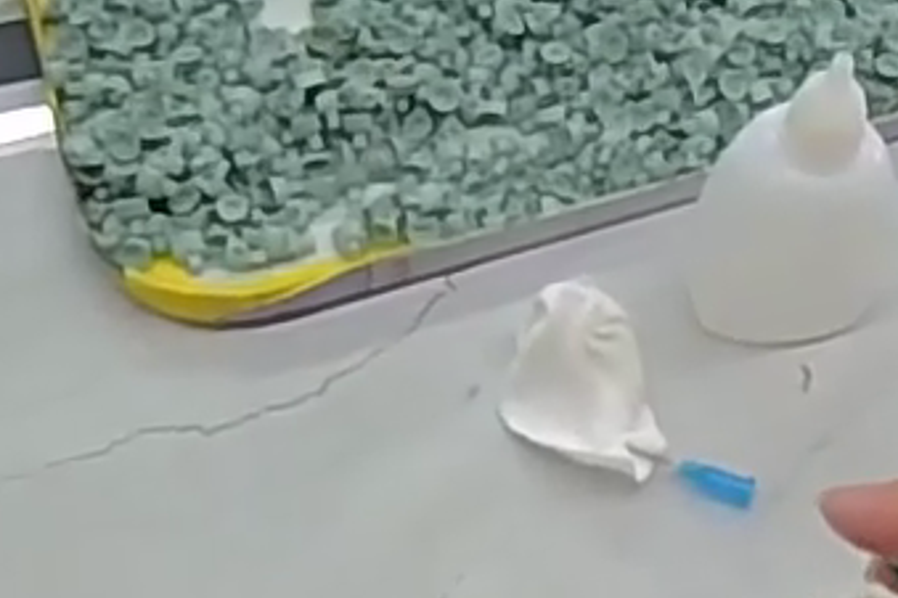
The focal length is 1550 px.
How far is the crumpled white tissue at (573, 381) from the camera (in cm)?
35.5
